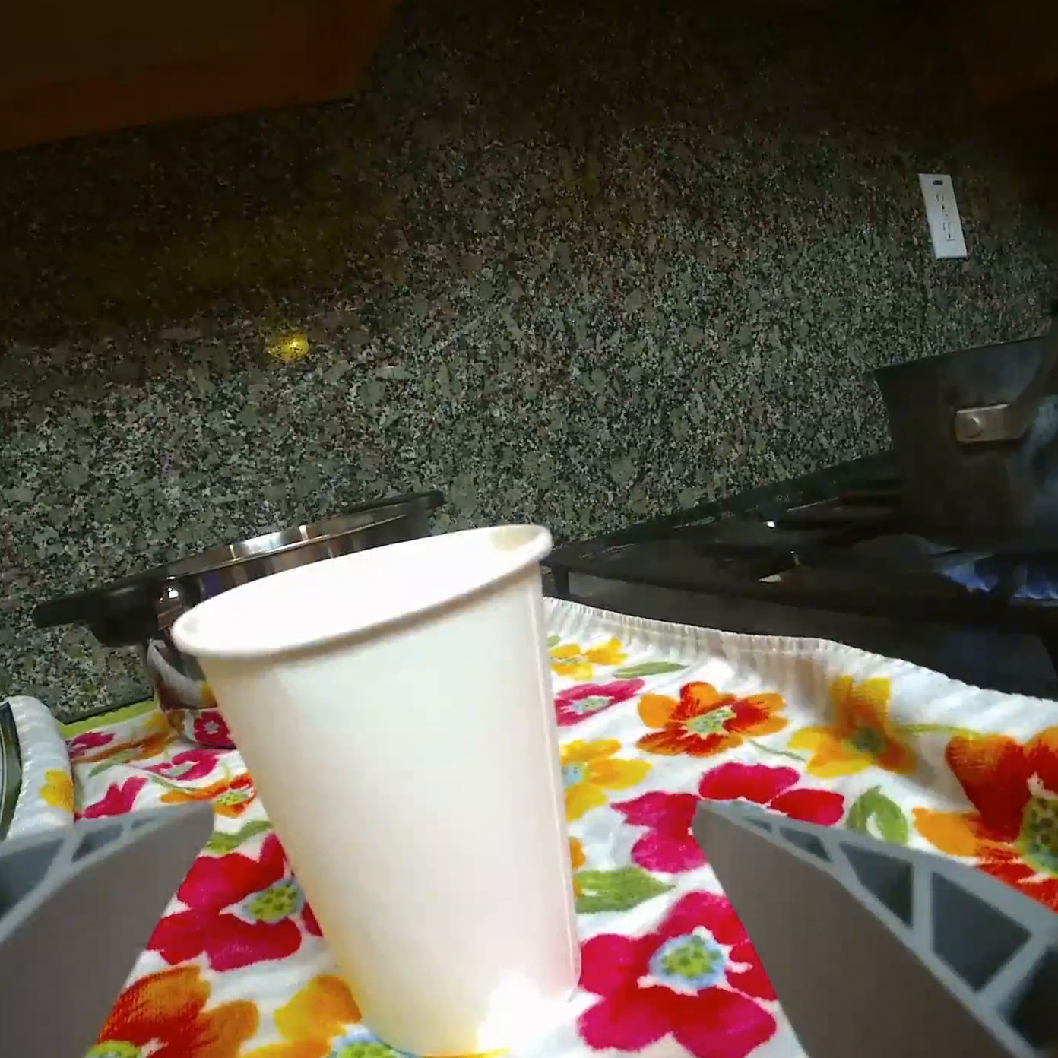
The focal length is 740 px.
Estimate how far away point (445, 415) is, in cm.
66.3
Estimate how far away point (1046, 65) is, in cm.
75.1
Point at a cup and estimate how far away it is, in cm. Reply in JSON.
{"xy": [379, 682], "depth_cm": 13.0}
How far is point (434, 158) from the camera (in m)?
0.631
